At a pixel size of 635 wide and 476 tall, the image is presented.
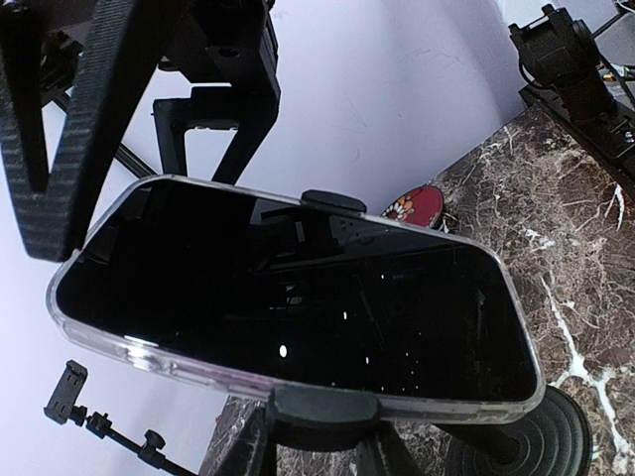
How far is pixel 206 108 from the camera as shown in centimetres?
15.5

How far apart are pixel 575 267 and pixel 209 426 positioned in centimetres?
65.2

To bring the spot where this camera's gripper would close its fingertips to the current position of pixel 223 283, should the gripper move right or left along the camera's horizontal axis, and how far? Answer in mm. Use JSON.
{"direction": "left", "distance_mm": 26}

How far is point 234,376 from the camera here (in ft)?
0.234

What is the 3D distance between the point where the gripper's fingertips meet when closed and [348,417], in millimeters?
32

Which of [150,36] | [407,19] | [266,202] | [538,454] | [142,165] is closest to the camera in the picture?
[150,36]

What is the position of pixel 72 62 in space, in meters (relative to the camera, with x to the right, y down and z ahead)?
(-0.120, -0.090, 0.128)

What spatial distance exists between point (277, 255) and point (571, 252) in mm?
291

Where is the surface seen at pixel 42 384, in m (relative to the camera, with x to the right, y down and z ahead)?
(-0.453, 0.246, 0.416)

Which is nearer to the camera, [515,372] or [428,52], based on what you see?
[515,372]

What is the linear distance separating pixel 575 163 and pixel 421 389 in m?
0.376

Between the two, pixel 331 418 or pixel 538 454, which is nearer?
pixel 331 418

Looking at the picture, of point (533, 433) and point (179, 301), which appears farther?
point (533, 433)

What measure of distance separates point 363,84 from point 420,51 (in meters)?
0.119

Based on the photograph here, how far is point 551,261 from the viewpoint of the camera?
0.264m

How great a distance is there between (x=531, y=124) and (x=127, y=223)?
1.724 feet

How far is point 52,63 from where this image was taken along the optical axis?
0.379 ft

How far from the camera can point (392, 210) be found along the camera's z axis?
0.572 m

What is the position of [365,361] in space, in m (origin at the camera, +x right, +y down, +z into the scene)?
(0.014, 0.030, 0.080)

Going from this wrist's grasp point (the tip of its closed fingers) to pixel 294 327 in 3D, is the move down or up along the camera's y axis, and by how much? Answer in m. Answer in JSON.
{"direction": "up", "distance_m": 0.032}

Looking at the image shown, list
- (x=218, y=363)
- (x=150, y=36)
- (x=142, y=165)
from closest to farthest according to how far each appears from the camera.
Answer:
(x=150, y=36), (x=218, y=363), (x=142, y=165)

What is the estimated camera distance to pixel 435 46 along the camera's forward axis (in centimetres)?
48.5

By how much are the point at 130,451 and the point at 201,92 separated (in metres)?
0.596

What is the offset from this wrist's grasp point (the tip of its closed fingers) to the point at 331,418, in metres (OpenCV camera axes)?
(0.002, -0.016, -0.027)

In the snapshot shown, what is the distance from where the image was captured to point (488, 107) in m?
0.526

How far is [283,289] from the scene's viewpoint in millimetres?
93

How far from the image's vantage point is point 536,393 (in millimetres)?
77
